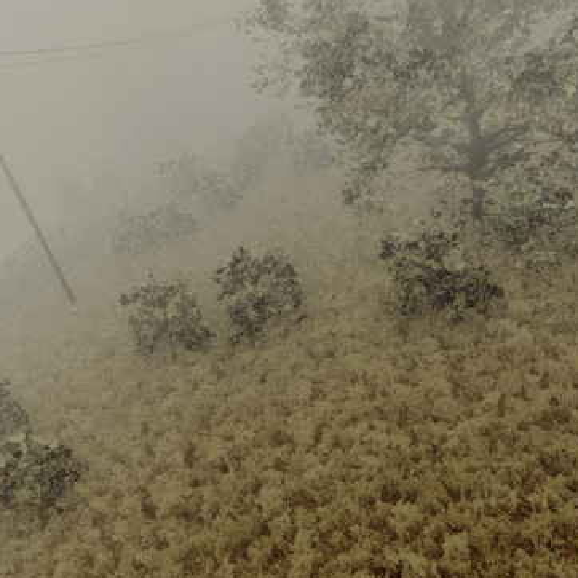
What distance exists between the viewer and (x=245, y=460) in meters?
12.2

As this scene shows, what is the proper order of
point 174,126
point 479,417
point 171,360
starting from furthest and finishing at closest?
point 174,126, point 171,360, point 479,417

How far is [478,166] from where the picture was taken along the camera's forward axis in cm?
1703

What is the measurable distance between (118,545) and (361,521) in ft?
17.5

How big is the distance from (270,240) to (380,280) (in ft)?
27.7

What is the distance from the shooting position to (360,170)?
14.6 metres

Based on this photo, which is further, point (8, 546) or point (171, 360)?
point (171, 360)

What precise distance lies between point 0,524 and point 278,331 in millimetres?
9487

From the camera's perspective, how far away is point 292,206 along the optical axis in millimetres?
27131

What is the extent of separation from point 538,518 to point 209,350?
1072 cm

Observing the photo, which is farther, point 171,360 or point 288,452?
point 171,360

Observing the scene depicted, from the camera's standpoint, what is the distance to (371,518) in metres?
10.0

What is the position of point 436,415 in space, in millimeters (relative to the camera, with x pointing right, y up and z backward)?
(3081, -2752, -11488)

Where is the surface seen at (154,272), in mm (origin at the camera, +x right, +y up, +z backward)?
(-7043, 847, -25585)

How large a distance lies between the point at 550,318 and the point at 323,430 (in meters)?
5.96

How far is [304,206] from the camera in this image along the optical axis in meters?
28.2

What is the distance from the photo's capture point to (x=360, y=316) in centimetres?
1612

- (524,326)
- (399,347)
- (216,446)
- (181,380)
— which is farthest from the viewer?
(181,380)

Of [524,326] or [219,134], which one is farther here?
[219,134]
